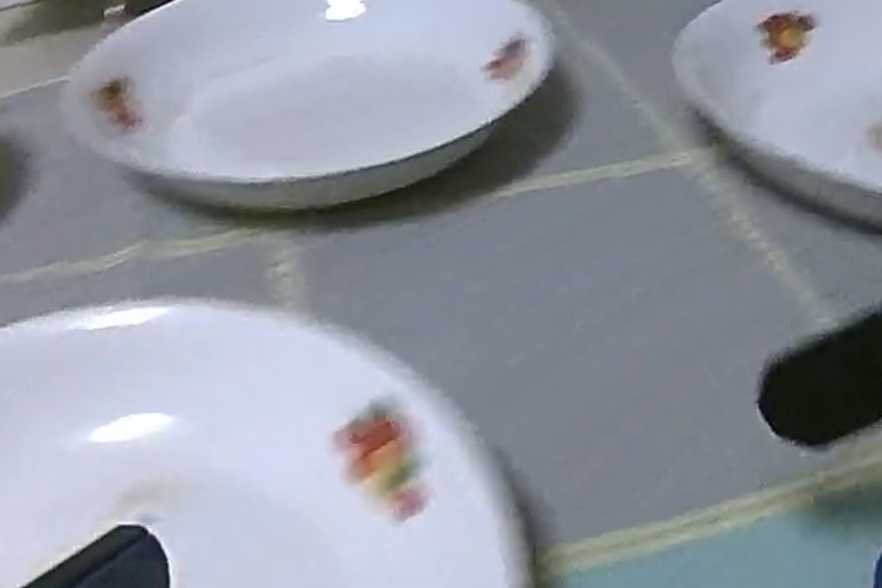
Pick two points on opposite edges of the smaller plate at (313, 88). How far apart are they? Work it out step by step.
True size ~ 17.5 cm
Opposite edges: (69, 122), (551, 54)
Size in pixels = sqrt((551 - 69)**2 + (122 - 54)**2) = 487 px
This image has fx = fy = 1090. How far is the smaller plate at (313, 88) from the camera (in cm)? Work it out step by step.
Distance from the camera = focal length * true size / size in pixels = 1090 * 17.5 / 487 = 39.2 cm
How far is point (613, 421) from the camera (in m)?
0.285
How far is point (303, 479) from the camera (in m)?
0.250
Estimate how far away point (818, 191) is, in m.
0.347
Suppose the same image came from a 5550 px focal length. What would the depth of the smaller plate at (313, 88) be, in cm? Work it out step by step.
Distance from the camera = focal length * true size / size in pixels = 5550 * 17.5 / 487 = 199.4 cm
